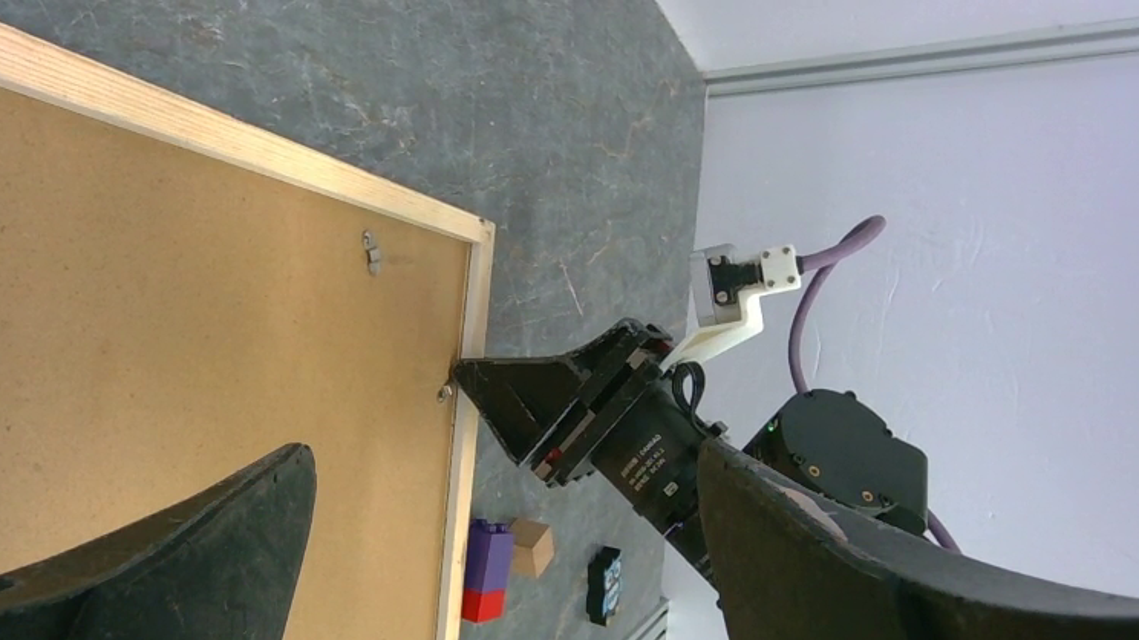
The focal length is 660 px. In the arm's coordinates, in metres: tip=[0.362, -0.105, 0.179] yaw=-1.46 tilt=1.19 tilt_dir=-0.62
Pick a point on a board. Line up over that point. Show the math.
Board: at (129, 322)
Where the gripper would land: (107, 397)
Error right in the picture ≈ 0.009 m
Error up in the picture ≈ 0.026 m
Picture right, in the arm's axes = (cos(yaw), sin(yaw)) = (cos(-1.46), sin(-1.46)) = (0.111, -0.994)
Picture up, in the arm's axes = (-sin(yaw), cos(yaw)) = (0.994, 0.111)
Move = error right × picture right + error up × picture up = 0.009 × (0.111, -0.994) + 0.026 × (0.994, 0.111) = (0.027, -0.006) m
New position = tip + move = (0.362, -0.105) + (0.027, -0.006) = (0.389, -0.111) m
Length of the move = √(0.027² + (-0.006)²) = 0.028 m
Lined up to begin with (within 0.02 m)? 0.028 ≥ 0.02, so no
